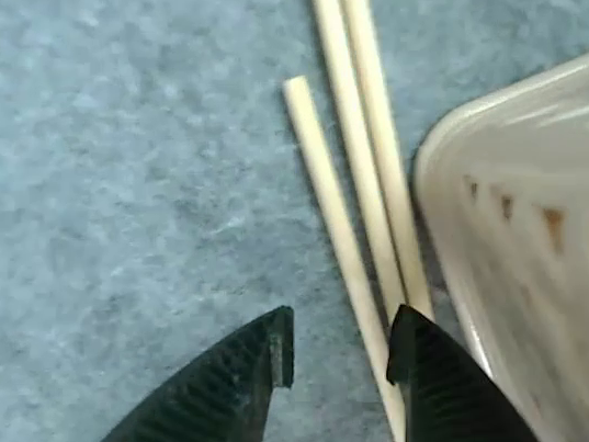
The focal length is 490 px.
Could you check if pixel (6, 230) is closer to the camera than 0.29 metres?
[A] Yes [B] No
A
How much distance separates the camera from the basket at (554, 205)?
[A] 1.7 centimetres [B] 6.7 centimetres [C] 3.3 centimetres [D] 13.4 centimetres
B
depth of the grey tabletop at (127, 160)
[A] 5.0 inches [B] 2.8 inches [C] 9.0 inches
A
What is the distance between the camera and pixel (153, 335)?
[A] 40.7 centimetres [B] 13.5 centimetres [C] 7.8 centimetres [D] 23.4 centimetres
B
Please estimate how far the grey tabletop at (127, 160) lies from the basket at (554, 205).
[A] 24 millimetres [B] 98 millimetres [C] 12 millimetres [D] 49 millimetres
B
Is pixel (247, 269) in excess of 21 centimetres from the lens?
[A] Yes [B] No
B
